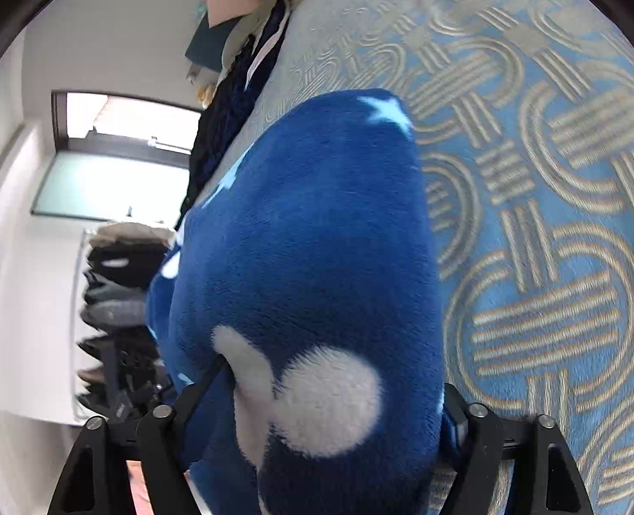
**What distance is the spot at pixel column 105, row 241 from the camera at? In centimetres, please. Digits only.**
129.9

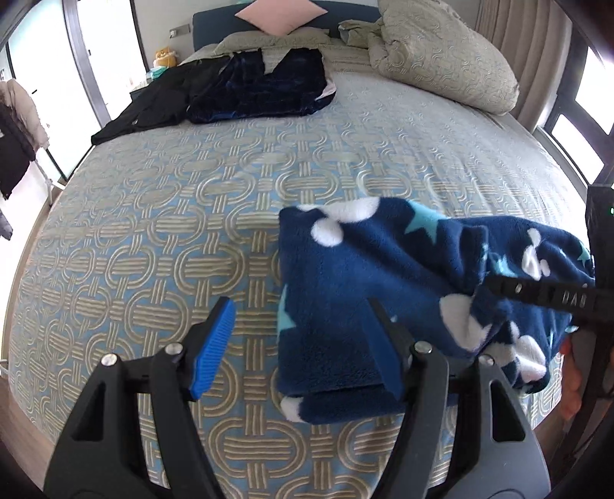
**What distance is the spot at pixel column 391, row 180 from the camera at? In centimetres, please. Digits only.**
32.8

